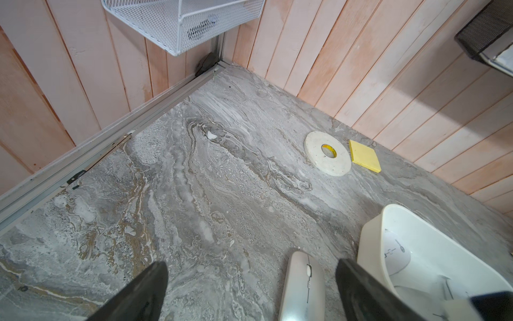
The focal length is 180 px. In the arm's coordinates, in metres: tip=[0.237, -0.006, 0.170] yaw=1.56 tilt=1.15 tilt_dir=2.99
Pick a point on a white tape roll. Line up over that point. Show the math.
White tape roll: pixel (334, 164)
Going straight down, the gripper lands at: (213, 293)
Offset right in the picture: about 0.243 m
Offset up in the picture: about 0.231 m
Picture right, in the arm's axes = (cos(yaw), sin(yaw)) = (cos(1.56), sin(1.56)) = (0.011, 1.000)
Picture up, in the arm's axes = (-sin(yaw), cos(yaw)) = (-1.000, 0.011)
Move = offset right * picture right + offset up * picture up = 0.243 * (0.011, 1.000) + 0.231 * (-1.000, 0.011) = (-0.228, 0.246) m
Goal = tip + move = (0.237, -0.006) + (-0.228, 0.246) = (0.009, 0.240) m
Distance to move = sqrt((-0.228)^2 + 0.246^2) = 0.335 m
Lined up to begin with (within 0.02 m)? 0.335 >= 0.02, so no
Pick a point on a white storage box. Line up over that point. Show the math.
White storage box: pixel (179, 23)
Going straight down, the gripper lands at: (213, 293)
Offset right in the picture: about -0.092 m
Offset up in the picture: about 0.238 m
Picture right, in the arm's axes = (cos(yaw), sin(yaw)) = (cos(1.56), sin(1.56)) = (0.011, 1.000)
Picture up, in the arm's axes = (-sin(yaw), cos(yaw)) = (-1.000, 0.011)
Move = offset right * picture right + offset up * picture up = -0.092 * (0.011, 1.000) + 0.238 * (-1.000, 0.011) = (-0.239, -0.089) m
Goal = tip + move = (0.237, -0.006) + (-0.239, -0.089) = (-0.002, -0.095) m
Distance to move = sqrt((-0.239)^2 + (-0.089)^2) = 0.255 m
Lined up to begin with (within 0.02 m)? 0.255 >= 0.02, so no
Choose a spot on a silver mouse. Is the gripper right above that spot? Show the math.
Silver mouse: pixel (303, 298)
Going straight down, the gripper lands at: (213, 293)
Offset right in the picture: about 0.108 m
Offset up in the picture: about -0.005 m
Picture right, in the arm's axes = (cos(yaw), sin(yaw)) = (cos(1.56), sin(1.56)) = (0.011, 1.000)
Picture up, in the arm's axes = (-sin(yaw), cos(yaw)) = (-1.000, 0.011)
Move = offset right * picture right + offset up * picture up = 0.108 * (0.011, 1.000) + (-0.005) * (-1.000, 0.011) = (0.006, 0.108) m
Goal = tip + move = (0.237, -0.006) + (0.006, 0.108) = (0.243, 0.102) m
Distance to move = sqrt(0.006^2 + 0.108^2) = 0.108 m
Lined up (within 0.02 m)? 0.108 >= 0.02, so no
